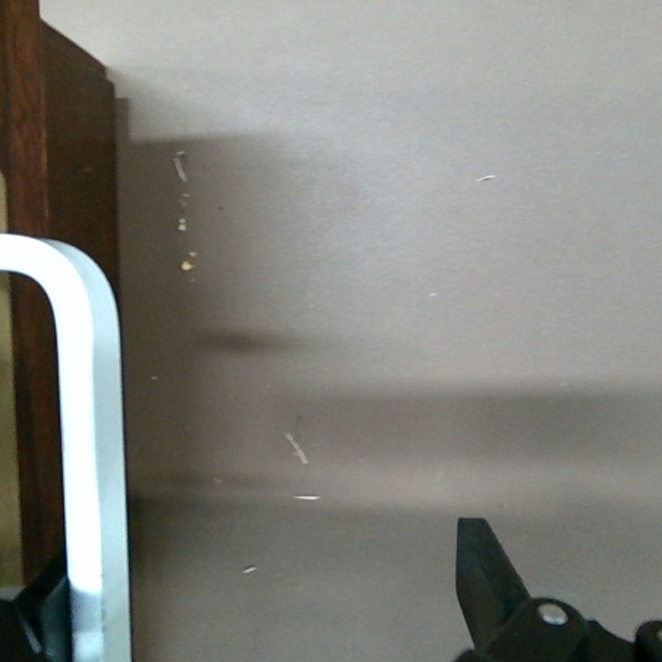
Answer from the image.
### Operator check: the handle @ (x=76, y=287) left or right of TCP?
It's left for the handle @ (x=76, y=287).

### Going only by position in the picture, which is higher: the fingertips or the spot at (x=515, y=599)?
The fingertips are higher in the picture.

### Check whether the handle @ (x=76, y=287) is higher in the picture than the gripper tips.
Yes.

